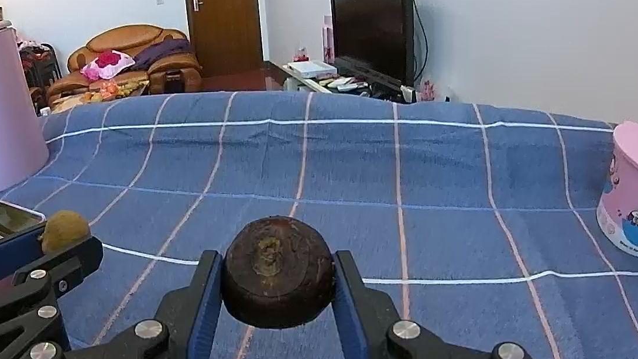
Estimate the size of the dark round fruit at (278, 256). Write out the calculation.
Real span ≈ 3.6 cm
Edges: (278, 216), (278, 328)
Apparent span = 328 - 216 = 112 px
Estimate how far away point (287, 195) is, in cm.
31.9
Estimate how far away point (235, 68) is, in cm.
434.2
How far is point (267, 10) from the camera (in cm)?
406.7
